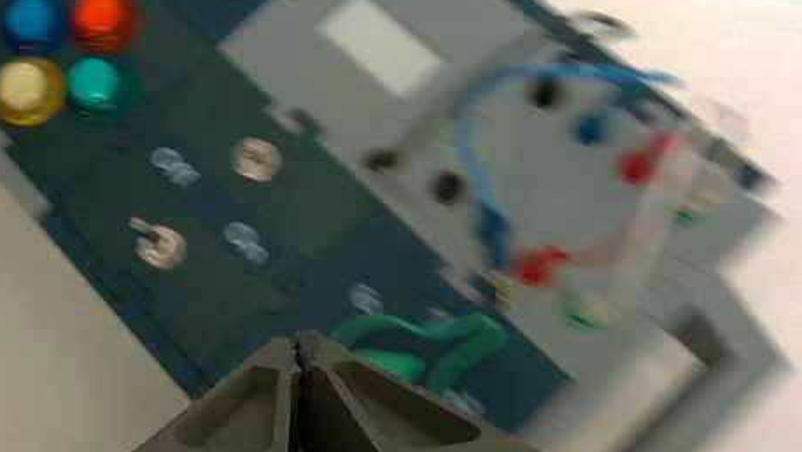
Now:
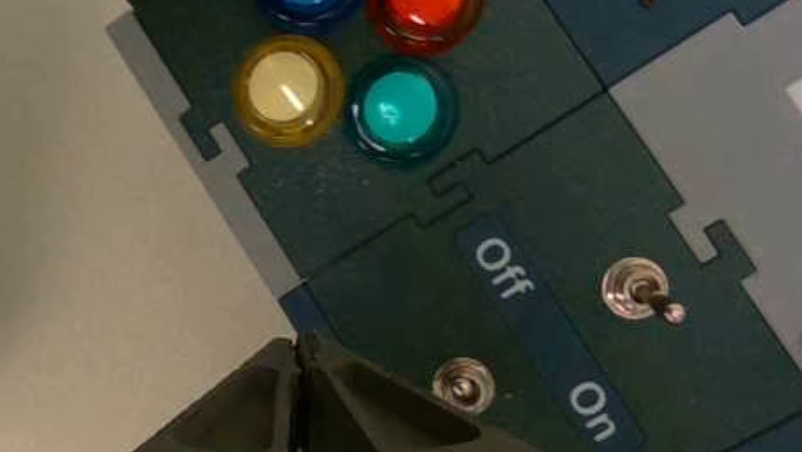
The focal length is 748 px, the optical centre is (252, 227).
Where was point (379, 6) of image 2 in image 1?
[73, 27]
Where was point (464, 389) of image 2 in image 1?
[164, 246]
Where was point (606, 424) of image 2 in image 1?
[251, 247]
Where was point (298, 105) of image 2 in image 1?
[34, 96]
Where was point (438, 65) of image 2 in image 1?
[115, 54]
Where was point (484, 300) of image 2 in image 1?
[164, 188]
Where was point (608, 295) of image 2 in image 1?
[239, 166]
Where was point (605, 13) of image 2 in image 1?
[208, 8]
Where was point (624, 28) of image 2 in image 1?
[220, 14]
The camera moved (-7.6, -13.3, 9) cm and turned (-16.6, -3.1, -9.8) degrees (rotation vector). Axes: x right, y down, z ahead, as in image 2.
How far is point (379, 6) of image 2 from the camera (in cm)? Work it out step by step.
In image 1: (73, 27)
Lens distortion: small
Without the rotation = (73, 27) rotated by (16.6, 3.1, 9.8) degrees = (155, -257)
Parallax in y = -257 - 6 = -263 px
Pixels from centre = -257 - 227 = -484 px
Depth = (focal length * move down - pixels from centre * move ahead) / parallax = (748 * (-13.3) - (-484) * 9) / (-263) = (-9948.4 - (-4356)) / (-263) = -5592.4 / (-263) = 21.3 cm
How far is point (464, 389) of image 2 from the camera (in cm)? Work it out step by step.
In image 1: (164, 246)
Lens distortion: small
Without the rotation = (164, 246) rotated by (16.6, 3.1, 9.8) degrees = (219, 13)
Parallax in y = 13 - 389 = -376 px
Pixels from centre = 13 - 227 = -214 px
Depth = (focal length * move down - pixels from centre * move ahead) / parallax = (748 * (-13.3) - (-214) * 9) / (-376) = (-9948.4 - (-1926)) / (-376) = -8022.4 / (-376) = 21.3 cm
